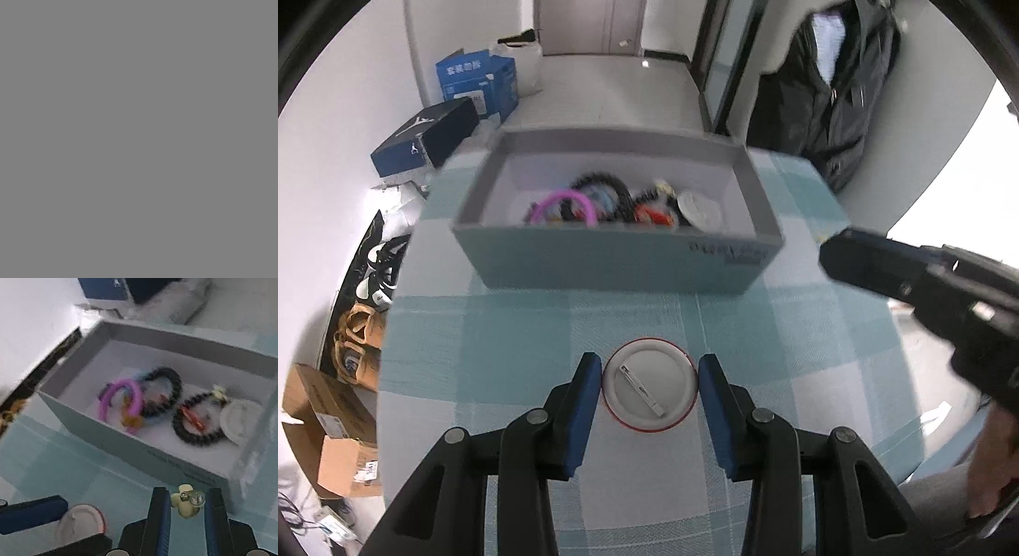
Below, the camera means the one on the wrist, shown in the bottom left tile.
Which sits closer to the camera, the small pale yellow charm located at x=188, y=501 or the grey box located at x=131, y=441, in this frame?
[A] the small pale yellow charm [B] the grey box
A

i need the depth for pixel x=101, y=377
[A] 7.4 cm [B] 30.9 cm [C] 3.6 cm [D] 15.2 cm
B

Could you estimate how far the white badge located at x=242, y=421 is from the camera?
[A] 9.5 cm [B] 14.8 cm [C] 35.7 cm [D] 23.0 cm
D

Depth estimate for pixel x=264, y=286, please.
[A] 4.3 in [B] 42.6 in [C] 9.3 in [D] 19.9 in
B

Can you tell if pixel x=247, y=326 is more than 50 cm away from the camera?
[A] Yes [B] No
A

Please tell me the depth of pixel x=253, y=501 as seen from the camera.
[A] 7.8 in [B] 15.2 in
A

